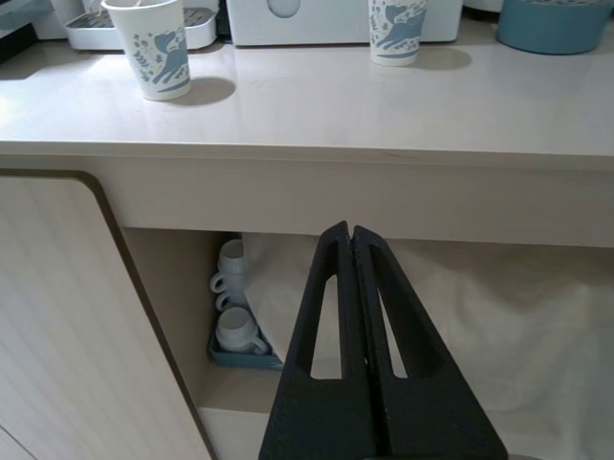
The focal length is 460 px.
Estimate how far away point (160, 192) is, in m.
0.452
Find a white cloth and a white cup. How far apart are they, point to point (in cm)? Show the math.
White cloth: pixel (575, 325), depth ≈ 64.5 cm
White cup: pixel (240, 339), depth ≈ 77.9 cm
Gap across the image ≈ 49.6 cm
Depth gap = 77.9 − 64.5 = 13.4 cm
Total distance = √(gap across the image² + depth gap²) = √(49.6² + 13.4²) = 51.4 cm
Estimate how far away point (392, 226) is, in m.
0.450
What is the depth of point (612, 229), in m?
0.423
